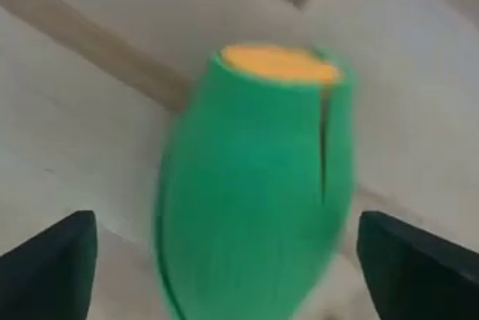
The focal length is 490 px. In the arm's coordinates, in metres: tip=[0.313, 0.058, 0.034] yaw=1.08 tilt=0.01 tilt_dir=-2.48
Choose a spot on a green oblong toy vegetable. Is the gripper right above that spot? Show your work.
Green oblong toy vegetable: pixel (256, 202)
Going straight down, the gripper lands at: (242, 226)
Offset right in the picture ≈ 0.003 m
Offset up in the picture ≈ 0.006 m
Picture right, in the arm's axes = (cos(yaw), sin(yaw)) = (cos(1.08), sin(1.08)) = (0.471, 0.882)
Picture up, in the arm's axes = (-sin(yaw), cos(yaw)) = (-0.882, 0.471)
Move = offset right * picture right + offset up * picture up = 0.003 * (0.471, 0.882) + 0.006 * (-0.882, 0.471) = (-0.004, 0.005) m
Target = tip + move = (0.313, 0.058) + (-0.004, 0.005) = (0.309, 0.063) m
Length of the move = sqrt((-0.004)^2 + 0.005^2) = 0.006 m
Lined up (within 0.02 m)? 0.006 < 0.02, so yes
